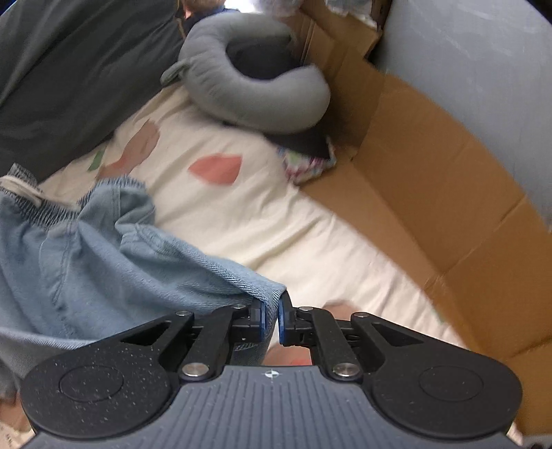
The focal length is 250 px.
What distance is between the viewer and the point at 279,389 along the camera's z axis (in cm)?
5.1

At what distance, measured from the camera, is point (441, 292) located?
1.189ft

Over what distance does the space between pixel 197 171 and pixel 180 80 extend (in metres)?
0.220

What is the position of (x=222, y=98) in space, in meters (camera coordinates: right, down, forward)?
(-0.075, -0.205, 0.340)

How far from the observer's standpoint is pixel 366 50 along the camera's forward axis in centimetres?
33.9

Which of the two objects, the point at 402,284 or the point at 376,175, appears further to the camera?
the point at 376,175

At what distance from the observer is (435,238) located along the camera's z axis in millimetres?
379

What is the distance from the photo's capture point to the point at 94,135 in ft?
1.240

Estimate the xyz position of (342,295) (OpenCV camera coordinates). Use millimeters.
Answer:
(90, 76, 319)

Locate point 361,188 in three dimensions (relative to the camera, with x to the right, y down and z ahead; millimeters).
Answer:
(172, -93, 473)

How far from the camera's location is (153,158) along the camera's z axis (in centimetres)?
36.2

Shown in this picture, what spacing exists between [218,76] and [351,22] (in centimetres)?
25.4

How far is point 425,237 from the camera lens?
15.74 inches

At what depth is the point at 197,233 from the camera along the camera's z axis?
1.093 ft

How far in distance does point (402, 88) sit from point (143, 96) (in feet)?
1.483

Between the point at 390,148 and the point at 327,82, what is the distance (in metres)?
0.181

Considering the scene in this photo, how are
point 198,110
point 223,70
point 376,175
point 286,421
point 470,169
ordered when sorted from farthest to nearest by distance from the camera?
1. point 376,175
2. point 198,110
3. point 223,70
4. point 470,169
5. point 286,421

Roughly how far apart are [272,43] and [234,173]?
0.275 m

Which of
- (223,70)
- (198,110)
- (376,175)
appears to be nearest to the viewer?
(223,70)

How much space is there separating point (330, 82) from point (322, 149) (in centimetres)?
14.4

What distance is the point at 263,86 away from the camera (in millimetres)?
350

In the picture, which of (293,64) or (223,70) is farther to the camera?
(293,64)

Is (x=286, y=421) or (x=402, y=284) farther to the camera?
(x=402, y=284)
